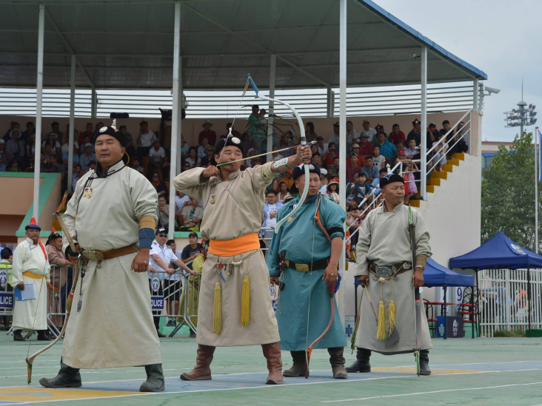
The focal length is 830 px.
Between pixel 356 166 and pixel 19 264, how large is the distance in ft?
32.1

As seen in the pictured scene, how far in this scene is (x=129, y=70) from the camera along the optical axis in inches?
976

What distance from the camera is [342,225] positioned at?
7.65 metres

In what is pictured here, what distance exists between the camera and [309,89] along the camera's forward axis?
26026mm

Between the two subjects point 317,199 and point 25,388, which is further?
point 317,199

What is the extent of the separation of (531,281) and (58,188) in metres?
13.1

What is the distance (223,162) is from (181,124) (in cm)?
1757

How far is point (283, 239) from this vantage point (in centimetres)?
779

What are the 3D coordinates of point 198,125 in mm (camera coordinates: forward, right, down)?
(25261, -2218, -2365)

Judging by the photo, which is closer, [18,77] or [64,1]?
[64,1]

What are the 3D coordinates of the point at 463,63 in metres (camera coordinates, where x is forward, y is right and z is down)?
(22.40, 5.19, -3.76)

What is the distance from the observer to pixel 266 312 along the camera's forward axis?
663cm

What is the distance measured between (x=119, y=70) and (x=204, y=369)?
19.2 meters

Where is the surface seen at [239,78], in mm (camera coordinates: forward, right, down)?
(25208, -955, -3799)

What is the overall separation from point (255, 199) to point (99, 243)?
1374 mm

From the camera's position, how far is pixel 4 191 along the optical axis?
73.1 feet

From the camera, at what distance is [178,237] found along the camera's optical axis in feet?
59.2

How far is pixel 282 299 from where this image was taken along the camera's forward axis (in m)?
7.71

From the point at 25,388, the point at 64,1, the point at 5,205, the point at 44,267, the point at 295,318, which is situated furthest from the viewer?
the point at 5,205

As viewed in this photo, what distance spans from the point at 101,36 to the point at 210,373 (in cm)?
1634

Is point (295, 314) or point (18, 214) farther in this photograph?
point (18, 214)

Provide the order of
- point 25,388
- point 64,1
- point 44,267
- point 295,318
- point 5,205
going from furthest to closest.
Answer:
point 5,205
point 64,1
point 44,267
point 295,318
point 25,388

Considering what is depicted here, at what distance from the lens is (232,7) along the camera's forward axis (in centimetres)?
1896
